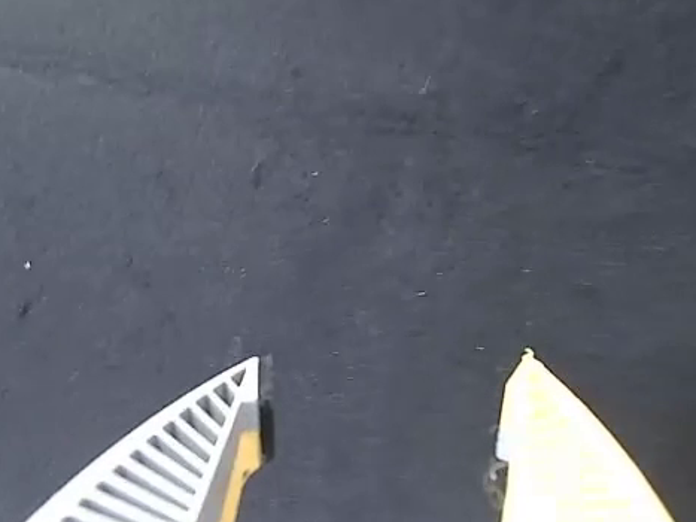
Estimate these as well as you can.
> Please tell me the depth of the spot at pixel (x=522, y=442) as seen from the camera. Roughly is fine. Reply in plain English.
The distance between the lens and the spot at pixel (x=522, y=442) is 10 centimetres.
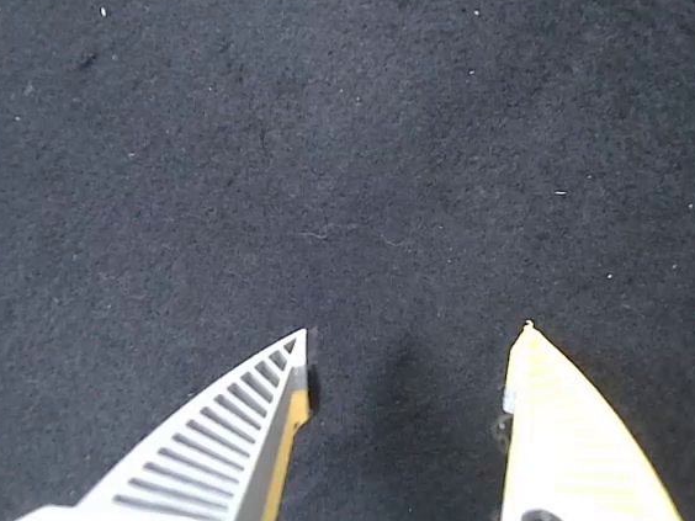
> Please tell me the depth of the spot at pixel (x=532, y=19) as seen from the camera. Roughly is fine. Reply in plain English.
The distance between the lens and the spot at pixel (x=532, y=19) is 16 centimetres.
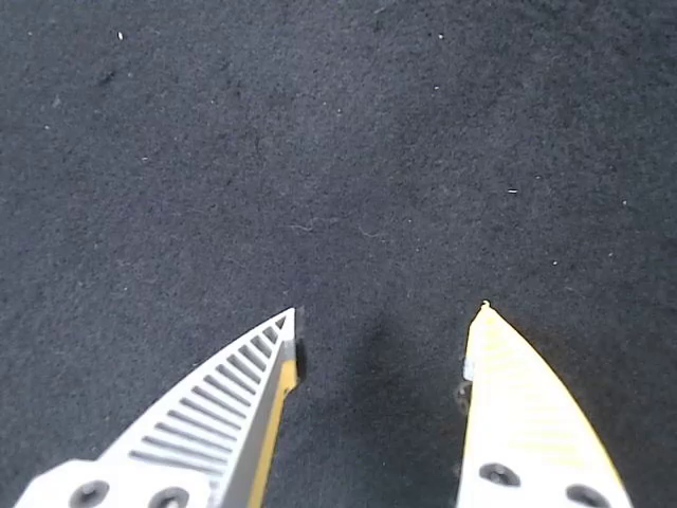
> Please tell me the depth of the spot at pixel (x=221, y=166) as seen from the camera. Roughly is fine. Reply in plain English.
The distance between the lens and the spot at pixel (x=221, y=166) is 16 centimetres.
